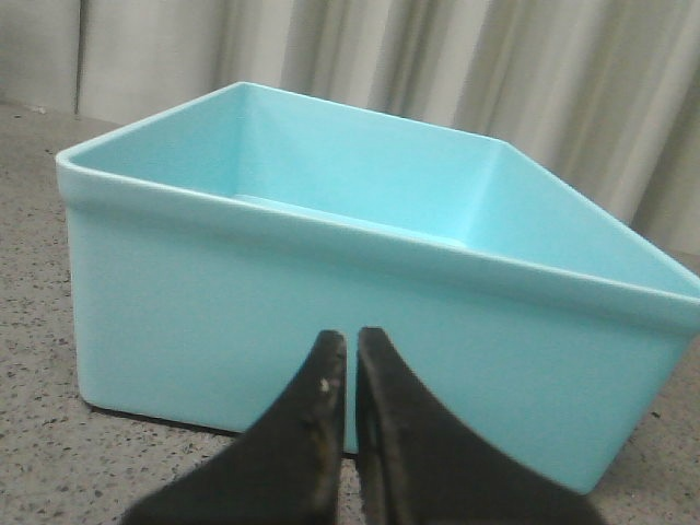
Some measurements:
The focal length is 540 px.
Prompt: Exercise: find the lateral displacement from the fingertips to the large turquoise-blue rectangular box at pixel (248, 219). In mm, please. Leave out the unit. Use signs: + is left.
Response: +33

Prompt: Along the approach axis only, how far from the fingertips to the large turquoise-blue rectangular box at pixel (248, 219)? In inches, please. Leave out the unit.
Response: 3.0

